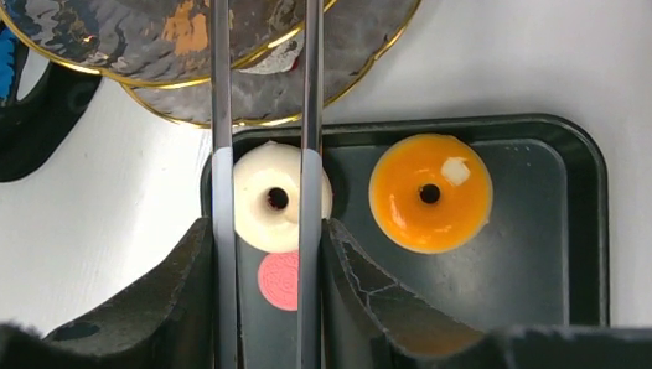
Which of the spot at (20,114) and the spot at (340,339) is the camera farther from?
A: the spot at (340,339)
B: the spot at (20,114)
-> B: the spot at (20,114)
